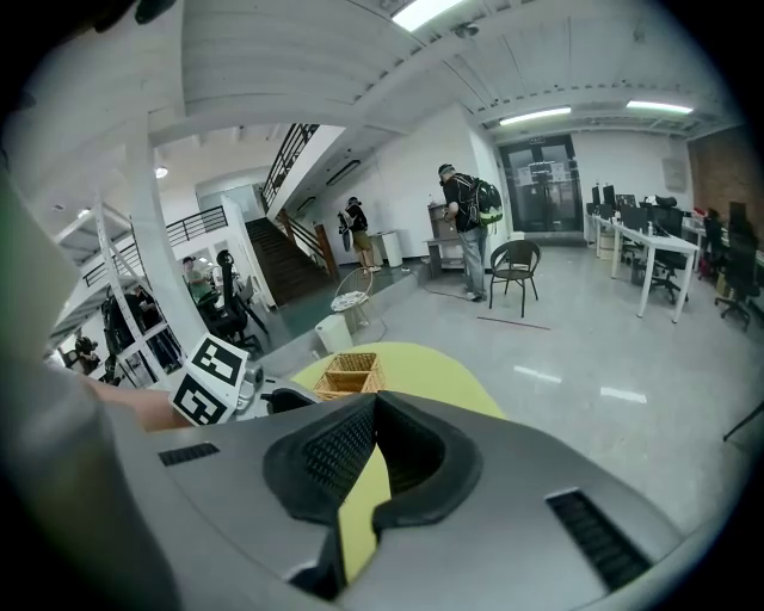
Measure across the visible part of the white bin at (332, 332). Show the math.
True size ≈ 29.1 cm
Opposite edges: (319, 338), (348, 329)
Apparent size = √((348 - 319)² + (338 - 329)²) = 30 px
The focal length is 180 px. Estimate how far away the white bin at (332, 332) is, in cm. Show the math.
Depth = focal length · true size / apparent size = 180 · 29.1 / 30 = 174.6 cm
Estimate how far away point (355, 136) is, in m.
2.48
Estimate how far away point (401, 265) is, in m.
3.59
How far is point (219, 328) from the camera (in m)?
1.41
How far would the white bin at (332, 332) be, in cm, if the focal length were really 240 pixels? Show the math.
Depth = focal length · true size / apparent size = 240 · 29.1 / 30 = 232.8 cm
